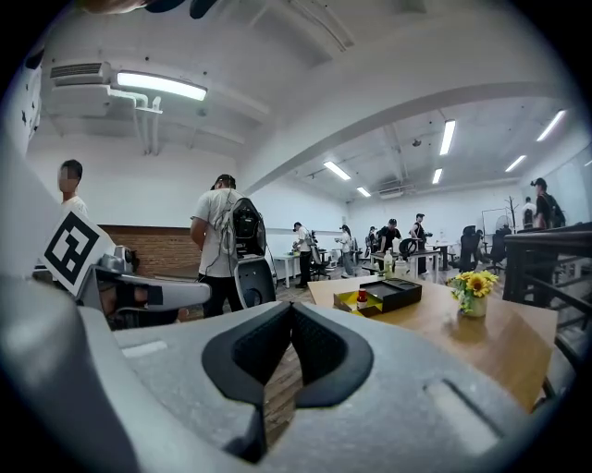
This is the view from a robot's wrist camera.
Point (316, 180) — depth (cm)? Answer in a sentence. The depth of point (316, 180) is 455.3 cm.
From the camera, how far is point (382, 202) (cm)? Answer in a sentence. Point (382, 202) appears at a camera distance of 518.1 cm.
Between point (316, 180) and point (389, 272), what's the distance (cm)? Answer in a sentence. Taking depth into account, point (316, 180) and point (389, 272) are 422.1 cm apart.
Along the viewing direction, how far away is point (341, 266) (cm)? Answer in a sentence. In this image, the depth of point (341, 266) is roughly 507.0 cm.
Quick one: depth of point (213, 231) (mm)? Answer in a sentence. Point (213, 231) has a depth from the camera of 975 mm.
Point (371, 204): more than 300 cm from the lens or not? yep
